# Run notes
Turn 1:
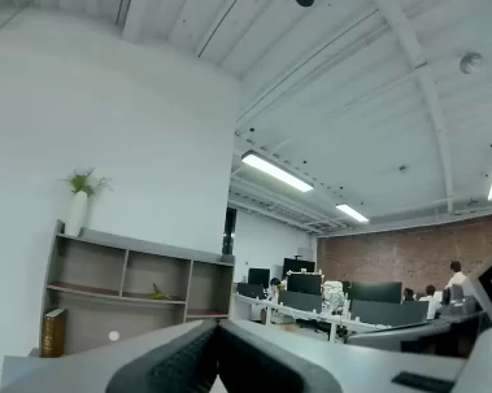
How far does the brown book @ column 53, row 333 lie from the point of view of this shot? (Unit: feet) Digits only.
1.3
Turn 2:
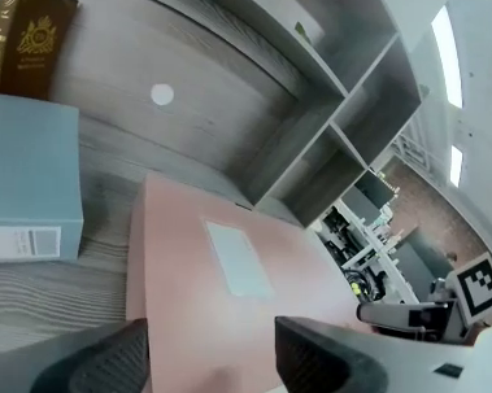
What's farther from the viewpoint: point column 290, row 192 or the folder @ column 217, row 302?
point column 290, row 192
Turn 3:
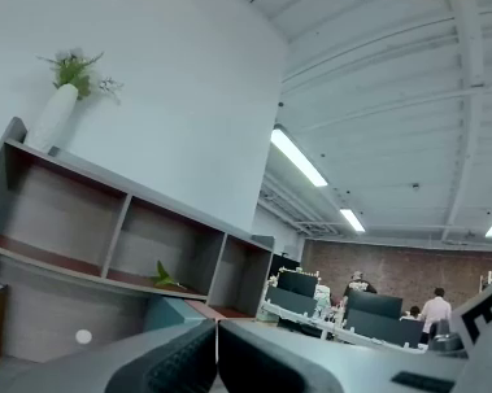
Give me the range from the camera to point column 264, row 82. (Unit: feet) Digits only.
3.5
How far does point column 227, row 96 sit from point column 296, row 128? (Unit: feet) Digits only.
5.7
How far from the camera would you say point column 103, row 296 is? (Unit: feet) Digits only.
1.4
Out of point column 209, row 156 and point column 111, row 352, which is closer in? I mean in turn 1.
point column 111, row 352
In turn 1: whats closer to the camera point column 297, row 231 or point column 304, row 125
point column 304, row 125
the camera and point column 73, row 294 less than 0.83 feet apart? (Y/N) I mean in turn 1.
N
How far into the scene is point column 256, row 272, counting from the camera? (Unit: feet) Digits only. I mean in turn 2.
0.5
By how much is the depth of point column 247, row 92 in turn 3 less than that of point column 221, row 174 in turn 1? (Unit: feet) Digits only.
1.1
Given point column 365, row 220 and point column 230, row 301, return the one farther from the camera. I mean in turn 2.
point column 365, row 220
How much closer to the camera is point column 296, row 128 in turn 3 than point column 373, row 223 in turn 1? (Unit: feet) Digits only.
7.3
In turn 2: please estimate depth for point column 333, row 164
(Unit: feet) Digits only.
2.2
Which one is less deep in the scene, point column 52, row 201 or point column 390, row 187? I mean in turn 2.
point column 52, row 201
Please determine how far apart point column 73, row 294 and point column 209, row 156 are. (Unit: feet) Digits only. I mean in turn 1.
3.6
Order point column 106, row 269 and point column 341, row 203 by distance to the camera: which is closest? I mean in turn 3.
point column 106, row 269
